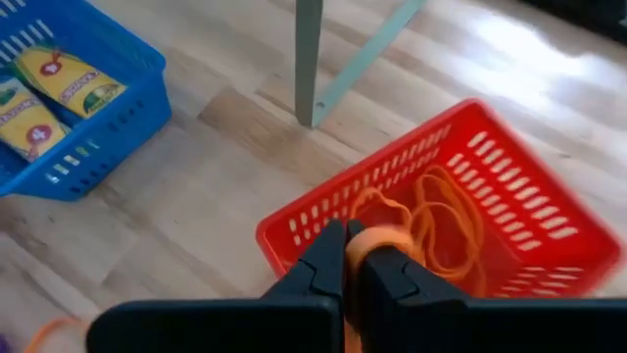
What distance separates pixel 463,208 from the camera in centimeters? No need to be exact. 22
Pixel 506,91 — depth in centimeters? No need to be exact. 27
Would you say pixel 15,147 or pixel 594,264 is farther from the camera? pixel 15,147
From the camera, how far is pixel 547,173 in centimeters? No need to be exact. 17
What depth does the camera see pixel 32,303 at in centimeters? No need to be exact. 19
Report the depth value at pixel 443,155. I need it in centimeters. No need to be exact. 22
